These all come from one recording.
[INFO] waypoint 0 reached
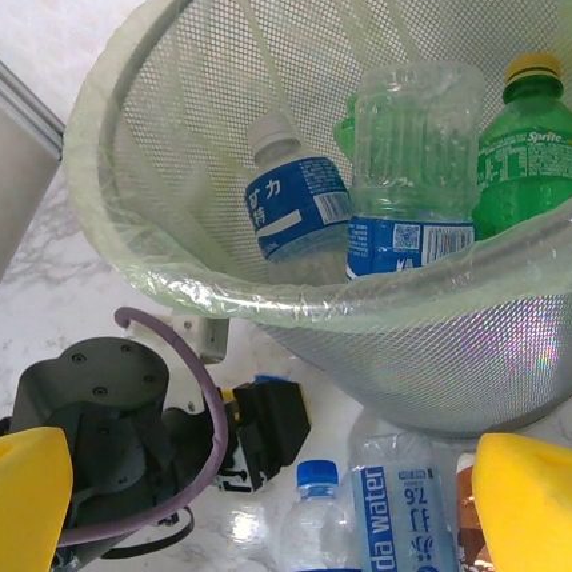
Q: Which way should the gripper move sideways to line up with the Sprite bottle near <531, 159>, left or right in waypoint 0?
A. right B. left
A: A. right
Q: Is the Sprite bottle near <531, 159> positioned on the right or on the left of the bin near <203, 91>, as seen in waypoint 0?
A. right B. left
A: A. right
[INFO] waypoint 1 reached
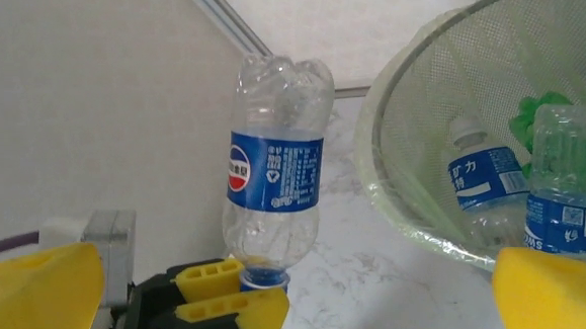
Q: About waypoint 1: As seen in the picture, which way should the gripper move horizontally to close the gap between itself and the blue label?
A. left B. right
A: A. left
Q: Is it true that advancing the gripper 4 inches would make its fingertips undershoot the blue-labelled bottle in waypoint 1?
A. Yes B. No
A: A. Yes
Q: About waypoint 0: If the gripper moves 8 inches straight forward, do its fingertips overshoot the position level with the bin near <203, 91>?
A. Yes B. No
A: B. No
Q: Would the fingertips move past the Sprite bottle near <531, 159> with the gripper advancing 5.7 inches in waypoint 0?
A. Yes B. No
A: B. No
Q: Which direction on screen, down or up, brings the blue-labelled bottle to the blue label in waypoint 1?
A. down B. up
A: A. down
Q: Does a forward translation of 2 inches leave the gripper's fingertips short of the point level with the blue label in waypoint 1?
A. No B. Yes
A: B. Yes
